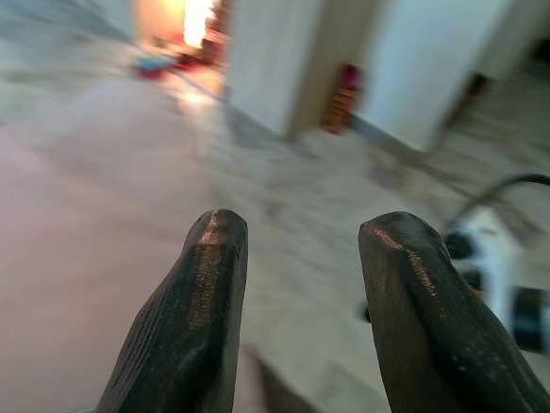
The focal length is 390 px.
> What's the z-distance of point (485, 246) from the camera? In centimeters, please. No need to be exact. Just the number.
29
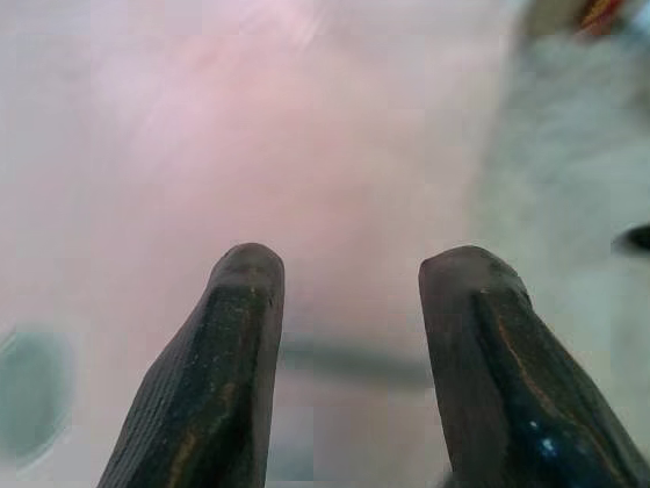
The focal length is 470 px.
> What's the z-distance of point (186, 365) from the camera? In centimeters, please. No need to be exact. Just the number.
6
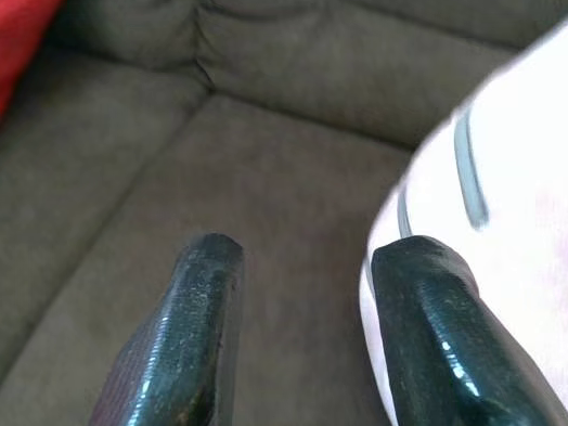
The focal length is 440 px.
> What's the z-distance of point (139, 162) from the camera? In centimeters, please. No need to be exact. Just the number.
45
